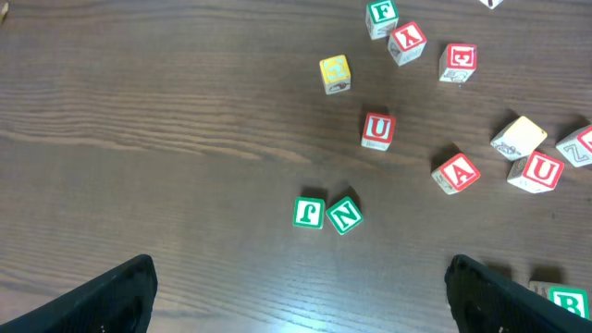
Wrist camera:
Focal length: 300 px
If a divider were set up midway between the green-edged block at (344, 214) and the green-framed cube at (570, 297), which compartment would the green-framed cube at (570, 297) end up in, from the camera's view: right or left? Right.
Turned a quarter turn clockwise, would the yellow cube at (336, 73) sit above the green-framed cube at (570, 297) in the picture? Yes.
